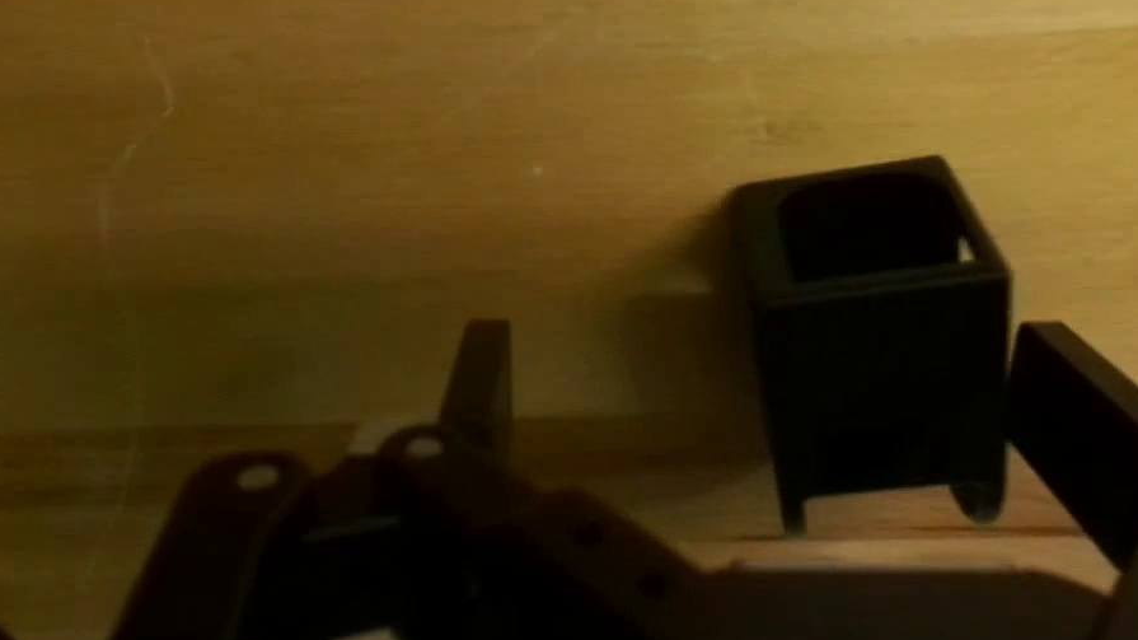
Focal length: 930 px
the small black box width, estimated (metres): 0.043
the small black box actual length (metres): 0.062
